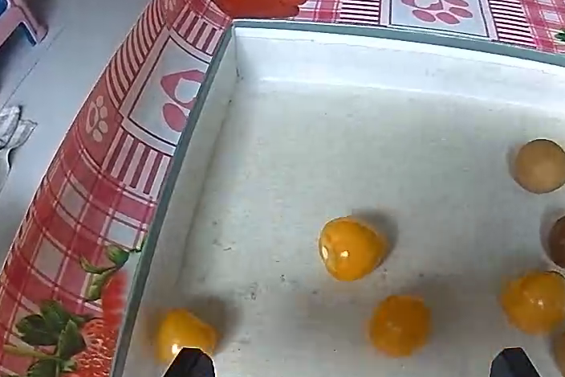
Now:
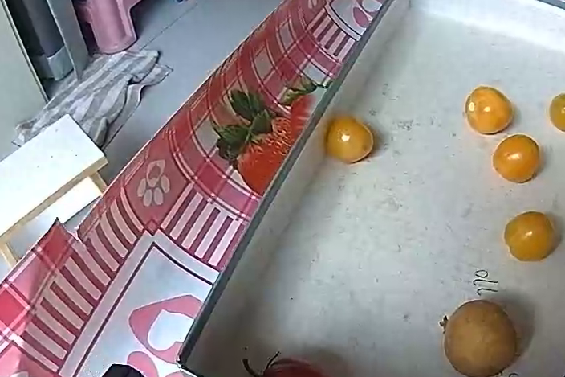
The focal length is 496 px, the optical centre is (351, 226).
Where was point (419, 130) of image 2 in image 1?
[267, 297]
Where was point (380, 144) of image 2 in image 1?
[224, 326]
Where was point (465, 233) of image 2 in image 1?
out of view
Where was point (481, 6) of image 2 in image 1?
[330, 62]
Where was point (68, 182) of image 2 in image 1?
out of view
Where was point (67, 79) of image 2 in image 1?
out of view
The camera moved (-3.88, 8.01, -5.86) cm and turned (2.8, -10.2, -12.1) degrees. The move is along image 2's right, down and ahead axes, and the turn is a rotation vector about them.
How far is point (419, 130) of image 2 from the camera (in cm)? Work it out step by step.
Same point in image 1: (267, 297)
Lens distortion: small
With the camera's turn undone = (267, 297) rotated by (-2.8, 10.2, 12.1) degrees = (340, 311)
Disparity in y = 311 - 130 = 181 px
Pixels from centre = 311 - 226 = 85 px
Depth = (focal length * move down - pixels from centre * move ahead) / disparity = (496 * 8.01 - 85 * (-5.86)) / 181 = (3972.96 - (-498.1)) / 181 = 4471.06 / 181 = 24.7 cm
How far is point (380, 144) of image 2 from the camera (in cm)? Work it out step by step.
Same point in image 1: (224, 326)
Lens distortion: too large to triangulate
Estimated depth ~ 23.9 cm
